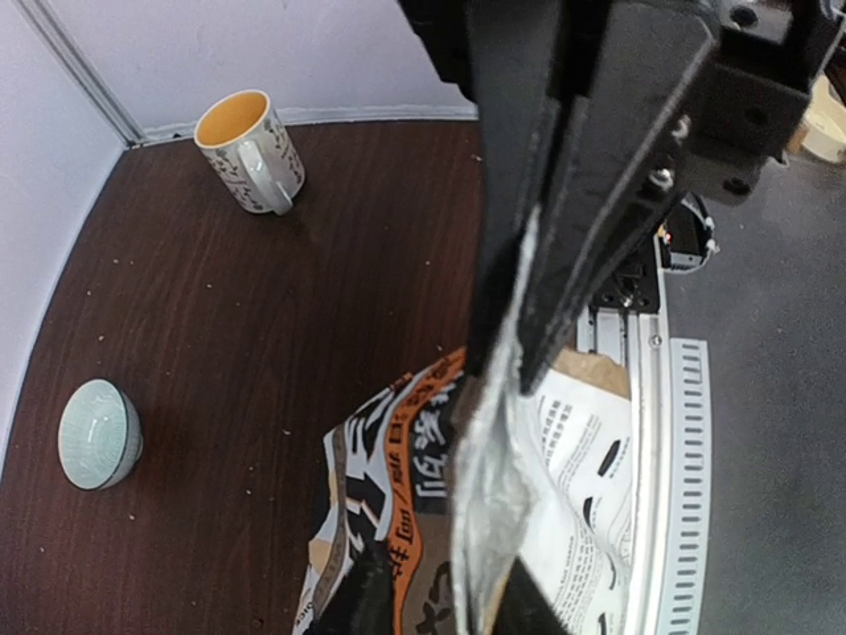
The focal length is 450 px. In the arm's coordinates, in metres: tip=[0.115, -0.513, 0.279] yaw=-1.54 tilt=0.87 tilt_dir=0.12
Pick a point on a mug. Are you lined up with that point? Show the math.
Mug: at (242, 138)
Going straight down, the gripper lands at: (443, 559)
Error right in the picture ≈ -0.201 m
Error up in the picture ≈ 0.329 m
Picture right, in the arm's axes = (cos(yaw), sin(yaw)) = (cos(-1.54), sin(-1.54)) = (0.031, -1.000)
Picture up, in the arm's axes = (-sin(yaw), cos(yaw)) = (1.000, 0.031)
Move = error right × picture right + error up × picture up = -0.201 × (0.031, -1.000) + 0.329 × (1.000, 0.031) = (0.323, 0.211) m
Goal = tip + move = (0.115, -0.513) + (0.323, 0.211) = (0.438, -0.302) m
Distance to move = √(0.323² + 0.211²) = 0.386 m
Lined up (within 0.02 m)? 0.386 ≥ 0.02, so no
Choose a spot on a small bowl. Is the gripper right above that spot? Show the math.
Small bowl: at (101, 442)
Going straight down, the gripper lands at: (443, 559)
Error right in the picture ≈ -0.379 m
Error up in the picture ≈ 0.057 m
Picture right, in the arm's axes = (cos(yaw), sin(yaw)) = (cos(-1.54), sin(-1.54)) = (0.031, -1.000)
Picture up, in the arm's axes = (-sin(yaw), cos(yaw)) = (1.000, 0.031)
Move = error right × picture right + error up × picture up = -0.379 × (0.031, -1.000) + 0.057 × (1.000, 0.031) = (0.045, 0.381) m
Goal = tip + move = (0.115, -0.513) + (0.045, 0.381) = (0.160, -0.132) m
Distance to move = √(0.045² + 0.381²) = 0.384 m
Lined up (within 0.02 m)? 0.384 ≥ 0.02, so no
